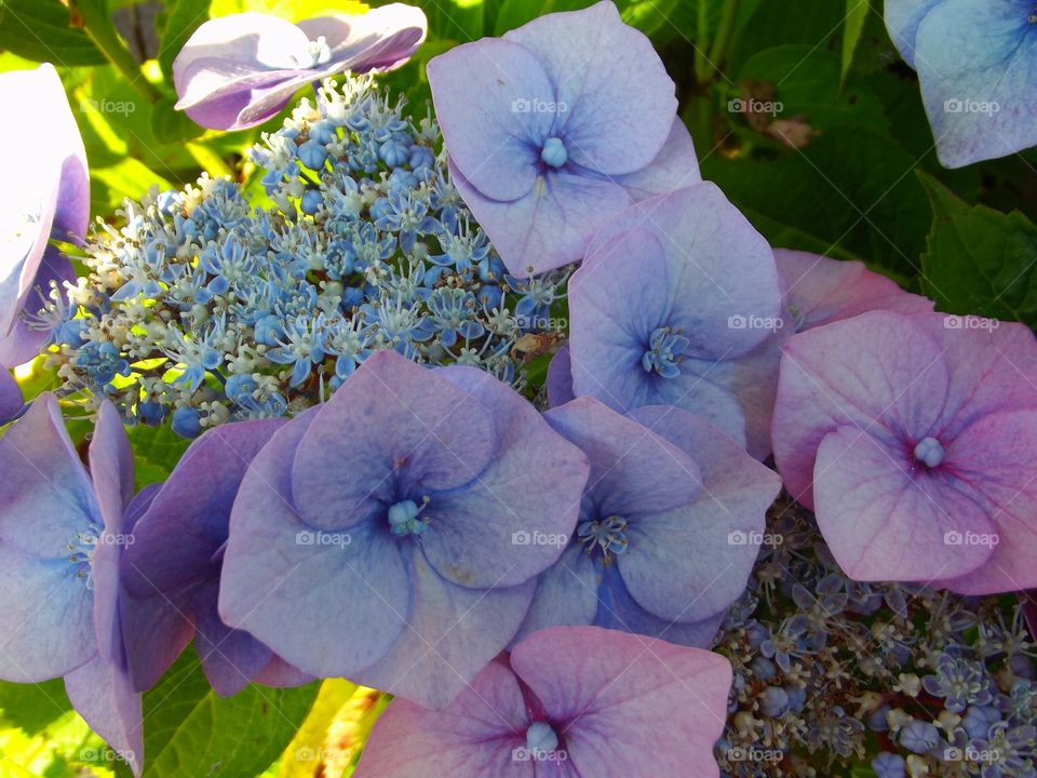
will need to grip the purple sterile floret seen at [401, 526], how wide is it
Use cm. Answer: The real-world width of the purple sterile floret seen at [401, 526] is close to 5.0 cm.
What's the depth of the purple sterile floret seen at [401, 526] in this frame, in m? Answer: From where the picture was taken, the purple sterile floret seen at [401, 526] is about 0.214 m away.
